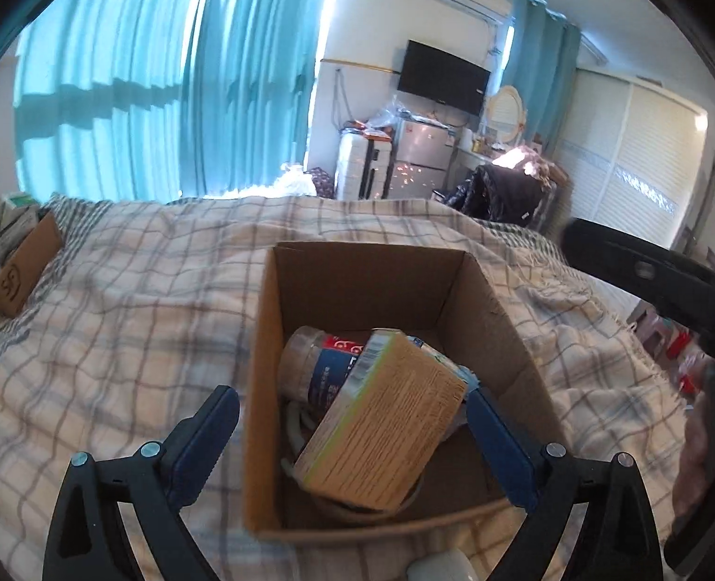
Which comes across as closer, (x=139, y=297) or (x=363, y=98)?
(x=139, y=297)

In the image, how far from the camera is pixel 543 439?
0.144 meters

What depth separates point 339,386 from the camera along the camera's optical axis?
204 millimetres

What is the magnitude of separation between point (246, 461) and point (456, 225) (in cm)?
50.7

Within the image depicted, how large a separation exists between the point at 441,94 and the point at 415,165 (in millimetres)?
689

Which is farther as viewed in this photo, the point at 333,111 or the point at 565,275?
the point at 333,111

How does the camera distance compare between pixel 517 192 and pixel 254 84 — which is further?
pixel 254 84

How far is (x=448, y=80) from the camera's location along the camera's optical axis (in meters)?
1.673

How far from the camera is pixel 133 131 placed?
0.920 metres

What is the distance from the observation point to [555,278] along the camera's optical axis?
49.6 cm

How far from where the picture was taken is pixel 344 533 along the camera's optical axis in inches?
3.57

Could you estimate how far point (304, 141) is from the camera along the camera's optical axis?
1.937 m

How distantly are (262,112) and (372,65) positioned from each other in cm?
86.4

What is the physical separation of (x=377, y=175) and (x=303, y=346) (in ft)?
5.627

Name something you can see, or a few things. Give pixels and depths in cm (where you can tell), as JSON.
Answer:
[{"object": "tan printed carton", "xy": [387, 438], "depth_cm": 14.8}, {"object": "plaid bed blanket", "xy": [129, 325], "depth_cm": 24.4}, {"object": "small white case", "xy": [443, 572]}, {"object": "open brown cardboard box", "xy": [499, 325], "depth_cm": 21.4}, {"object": "red-and-blue labelled jar", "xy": [326, 363], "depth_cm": 21.0}]

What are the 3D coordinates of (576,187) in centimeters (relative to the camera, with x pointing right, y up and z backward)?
(199.0, 97.8, -194.4)

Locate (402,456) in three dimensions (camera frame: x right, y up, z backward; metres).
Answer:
(0.027, -0.097, -0.149)

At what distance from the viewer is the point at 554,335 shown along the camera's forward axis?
31.8cm
